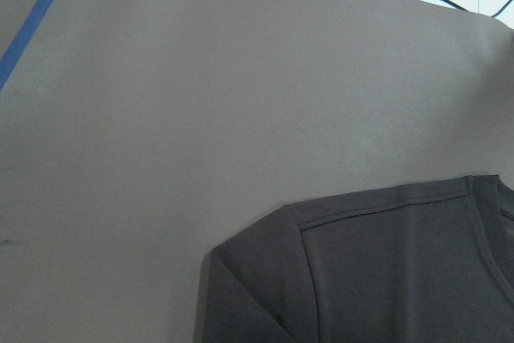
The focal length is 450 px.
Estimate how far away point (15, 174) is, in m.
0.261
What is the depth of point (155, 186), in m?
0.274
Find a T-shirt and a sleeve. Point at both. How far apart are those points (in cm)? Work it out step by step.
T-shirt: pixel (406, 291), depth ≈ 27.6 cm
Sleeve: pixel (260, 303), depth ≈ 25.6 cm
Difference across the image ≈ 8.9 cm
Depth difference = 27.6 − 25.6 = 2.0 cm
Distance = √(difference across the image² + depth difference²) = √(8.9² + 2.0²) = 9.1 cm
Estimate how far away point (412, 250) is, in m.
0.288
